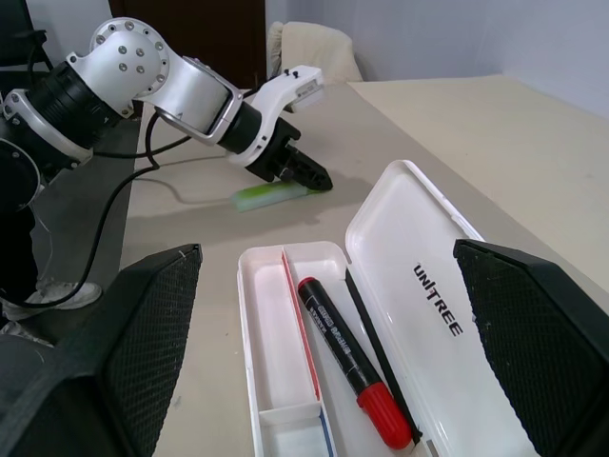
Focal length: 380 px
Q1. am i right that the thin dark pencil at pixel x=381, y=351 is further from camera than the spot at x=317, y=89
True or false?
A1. false

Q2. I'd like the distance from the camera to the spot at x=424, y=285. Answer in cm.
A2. 23

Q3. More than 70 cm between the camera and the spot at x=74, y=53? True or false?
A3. false

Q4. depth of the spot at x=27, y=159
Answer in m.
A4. 0.27

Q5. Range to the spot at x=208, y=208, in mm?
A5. 387

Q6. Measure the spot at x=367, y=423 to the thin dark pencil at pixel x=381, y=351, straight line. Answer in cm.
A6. 4

